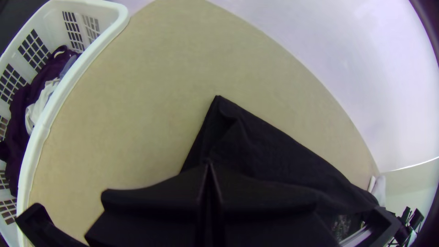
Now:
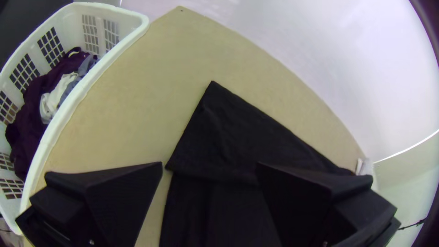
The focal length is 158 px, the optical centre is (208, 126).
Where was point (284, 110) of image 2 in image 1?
[306, 136]
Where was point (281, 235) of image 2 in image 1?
on the gripper
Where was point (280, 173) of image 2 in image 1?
on the gripper
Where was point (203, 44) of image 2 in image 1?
[201, 41]
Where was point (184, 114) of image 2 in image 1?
[168, 160]
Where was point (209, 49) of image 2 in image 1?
[210, 48]
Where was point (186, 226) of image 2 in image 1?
out of view
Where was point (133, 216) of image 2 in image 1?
on the gripper
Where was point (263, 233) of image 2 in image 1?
out of view
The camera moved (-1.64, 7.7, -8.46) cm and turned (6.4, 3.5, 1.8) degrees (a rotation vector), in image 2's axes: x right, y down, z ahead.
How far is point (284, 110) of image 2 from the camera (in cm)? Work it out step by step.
Match in image 1: (306, 136)
Lens distortion: too large to triangulate
Depth ≈ 33.5 cm
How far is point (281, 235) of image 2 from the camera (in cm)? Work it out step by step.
Match in image 1: it moves with the camera, so can't triangulate
Depth ≈ 6.7 cm
